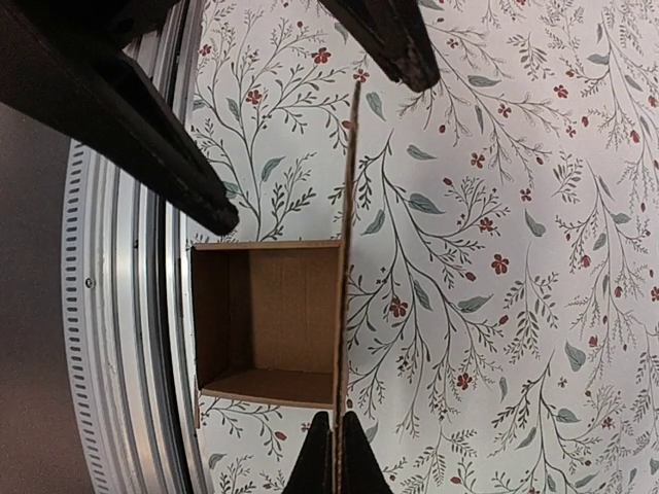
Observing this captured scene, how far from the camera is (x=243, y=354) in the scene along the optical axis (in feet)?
0.904

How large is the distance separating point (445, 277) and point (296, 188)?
0.147m

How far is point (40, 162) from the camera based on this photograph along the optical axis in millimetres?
335

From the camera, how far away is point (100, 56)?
0.221 ft

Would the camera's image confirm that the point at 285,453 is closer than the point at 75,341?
Yes

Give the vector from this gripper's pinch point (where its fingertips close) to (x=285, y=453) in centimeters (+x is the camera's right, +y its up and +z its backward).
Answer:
(-4.3, -13.7, -18.6)

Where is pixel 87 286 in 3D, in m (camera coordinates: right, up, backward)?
(-0.256, -0.044, -0.305)

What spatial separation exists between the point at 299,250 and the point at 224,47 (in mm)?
235

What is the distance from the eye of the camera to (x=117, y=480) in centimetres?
28.8

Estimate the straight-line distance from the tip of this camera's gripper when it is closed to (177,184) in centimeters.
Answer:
7.7

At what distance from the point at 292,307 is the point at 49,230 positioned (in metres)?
0.312

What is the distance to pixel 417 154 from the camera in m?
0.293

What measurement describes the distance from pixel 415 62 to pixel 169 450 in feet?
1.252

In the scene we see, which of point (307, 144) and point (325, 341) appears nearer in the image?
point (325, 341)

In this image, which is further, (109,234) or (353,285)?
(109,234)

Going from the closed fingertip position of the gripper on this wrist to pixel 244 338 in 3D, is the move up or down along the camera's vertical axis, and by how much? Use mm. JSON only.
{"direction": "down", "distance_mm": 24}

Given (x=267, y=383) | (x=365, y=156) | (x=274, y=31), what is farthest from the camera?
(x=274, y=31)

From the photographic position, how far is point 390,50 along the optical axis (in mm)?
75

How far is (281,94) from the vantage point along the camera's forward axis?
310mm

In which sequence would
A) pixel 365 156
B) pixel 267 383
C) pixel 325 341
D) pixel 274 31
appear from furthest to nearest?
pixel 274 31 → pixel 365 156 → pixel 325 341 → pixel 267 383

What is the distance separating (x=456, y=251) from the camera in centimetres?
28.2

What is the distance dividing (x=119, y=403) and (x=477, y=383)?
0.352m

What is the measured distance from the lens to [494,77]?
29.3 centimetres

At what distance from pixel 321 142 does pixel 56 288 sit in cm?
33.7

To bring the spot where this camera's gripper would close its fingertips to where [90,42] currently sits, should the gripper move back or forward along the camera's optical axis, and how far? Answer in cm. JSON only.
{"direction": "back", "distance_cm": 3.0}

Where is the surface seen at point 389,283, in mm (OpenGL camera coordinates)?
(48, -32, -285)

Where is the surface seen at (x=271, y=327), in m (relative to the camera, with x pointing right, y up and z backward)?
(-0.048, -0.067, -0.276)
